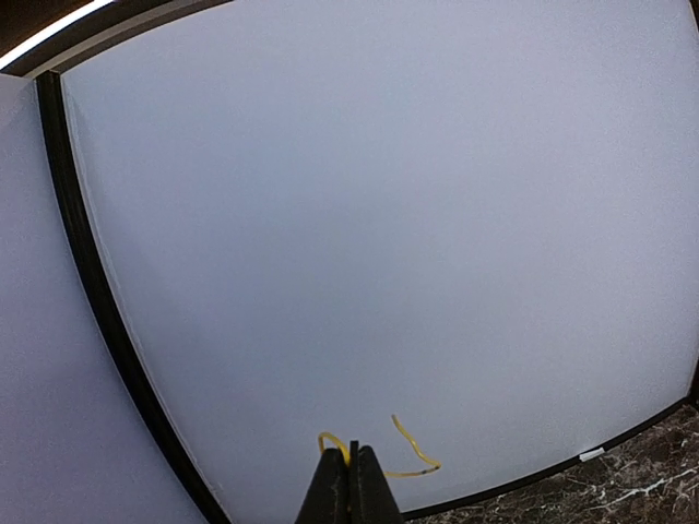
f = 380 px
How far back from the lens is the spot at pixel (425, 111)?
about 46 cm

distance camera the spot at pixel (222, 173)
about 47 cm

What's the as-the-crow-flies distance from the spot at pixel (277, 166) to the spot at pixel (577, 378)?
about 64 cm

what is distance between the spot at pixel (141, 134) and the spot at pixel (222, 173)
about 13 cm

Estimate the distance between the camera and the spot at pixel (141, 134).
about 45 cm

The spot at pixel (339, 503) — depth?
about 7 cm

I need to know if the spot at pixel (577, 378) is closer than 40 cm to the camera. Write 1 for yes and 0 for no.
0

